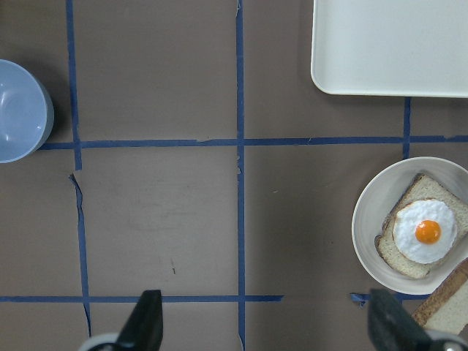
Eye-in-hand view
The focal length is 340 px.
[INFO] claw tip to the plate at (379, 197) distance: 38.7 cm
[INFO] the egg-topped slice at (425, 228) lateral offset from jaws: 24.8 cm right
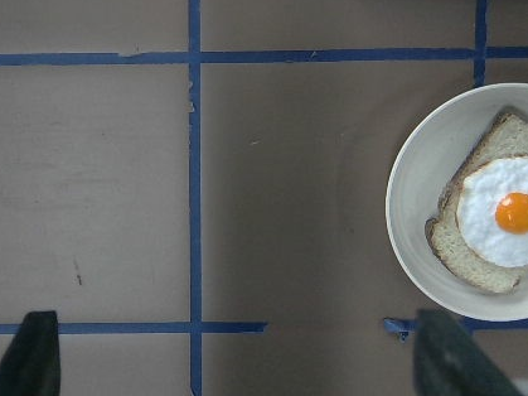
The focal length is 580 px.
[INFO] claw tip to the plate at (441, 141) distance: 39.1 cm
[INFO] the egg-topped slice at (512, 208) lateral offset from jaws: 24.8 cm right
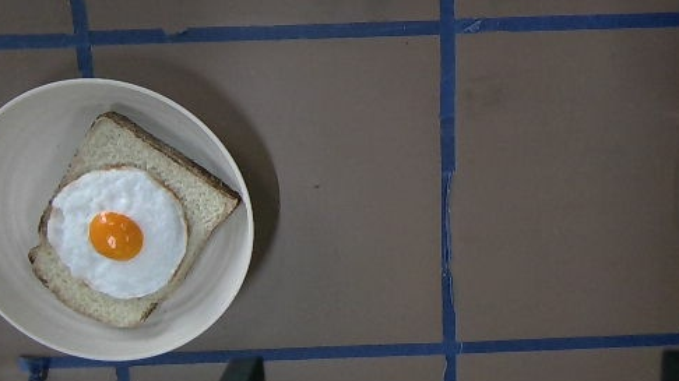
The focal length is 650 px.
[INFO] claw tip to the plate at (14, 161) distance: 39.7 cm
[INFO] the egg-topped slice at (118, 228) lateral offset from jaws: 20.5 cm left
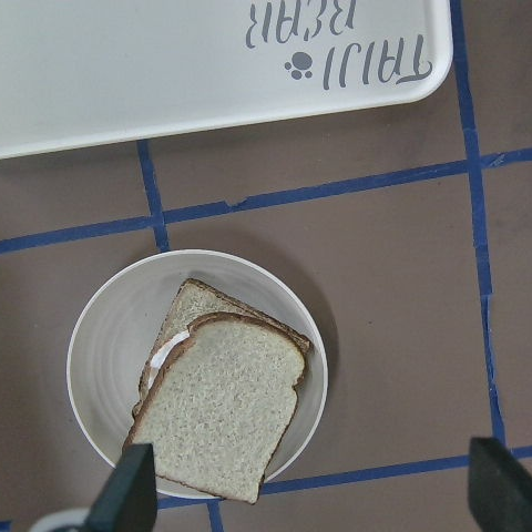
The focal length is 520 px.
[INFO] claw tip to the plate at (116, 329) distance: 28.2 cm
